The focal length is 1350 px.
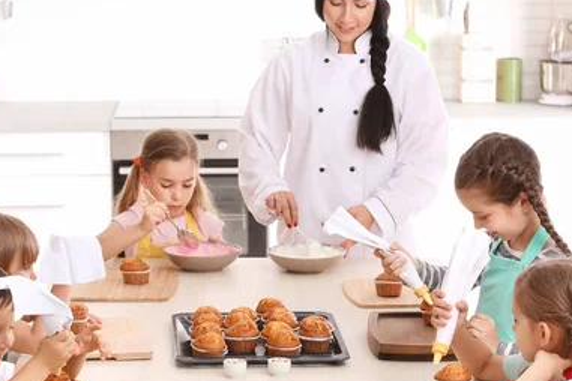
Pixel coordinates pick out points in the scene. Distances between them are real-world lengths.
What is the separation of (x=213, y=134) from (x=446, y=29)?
145cm

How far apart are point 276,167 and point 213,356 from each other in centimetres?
143

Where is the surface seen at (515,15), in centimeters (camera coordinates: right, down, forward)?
(110, -83, 653)

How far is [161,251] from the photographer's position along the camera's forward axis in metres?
3.74

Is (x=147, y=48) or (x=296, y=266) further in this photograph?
(x=147, y=48)

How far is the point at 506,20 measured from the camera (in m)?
6.54

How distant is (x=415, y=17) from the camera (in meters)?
6.47

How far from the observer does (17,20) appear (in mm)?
6427

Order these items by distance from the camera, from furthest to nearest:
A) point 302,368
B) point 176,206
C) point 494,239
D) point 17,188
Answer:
point 17,188 > point 176,206 > point 494,239 > point 302,368

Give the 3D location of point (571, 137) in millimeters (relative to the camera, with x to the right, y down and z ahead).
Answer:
(1229, -229, 5892)

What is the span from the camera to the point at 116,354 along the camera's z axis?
2707 millimetres

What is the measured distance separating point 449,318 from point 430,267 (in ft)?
2.55

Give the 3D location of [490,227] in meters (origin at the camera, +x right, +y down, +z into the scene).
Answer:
(0.46, 0.08, 3.04)

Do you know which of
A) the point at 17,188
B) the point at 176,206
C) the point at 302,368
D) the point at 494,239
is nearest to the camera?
the point at 302,368

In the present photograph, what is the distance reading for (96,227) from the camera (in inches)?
228

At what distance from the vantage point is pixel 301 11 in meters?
6.45

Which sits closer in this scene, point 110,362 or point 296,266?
point 110,362

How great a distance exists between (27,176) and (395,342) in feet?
11.0

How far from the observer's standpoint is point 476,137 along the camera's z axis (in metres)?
5.95

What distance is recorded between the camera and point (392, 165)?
4.00m

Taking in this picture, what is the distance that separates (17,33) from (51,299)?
438 centimetres

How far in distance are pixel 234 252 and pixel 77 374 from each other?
1.07m

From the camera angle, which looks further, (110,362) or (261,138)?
(261,138)
